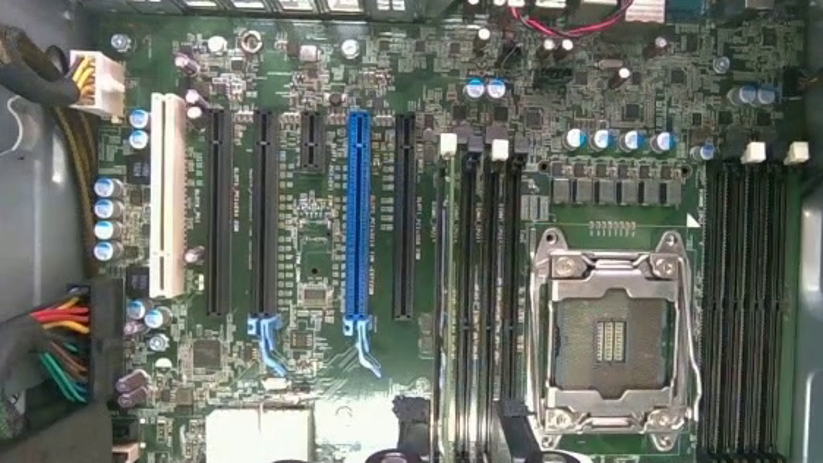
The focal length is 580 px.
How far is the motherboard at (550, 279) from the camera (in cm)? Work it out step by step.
Real size ≈ 30.5 cm
Edges: (128, 288), (794, 275)
Size in pixels = √((794 - 128)² + (288 - 275)²) = 666 px
Depth = focal length · real size / size in pixels = 580 · 30.5 / 666 = 26.6 cm
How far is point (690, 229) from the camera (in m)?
0.269
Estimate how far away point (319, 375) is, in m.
0.261
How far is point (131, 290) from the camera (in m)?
0.251
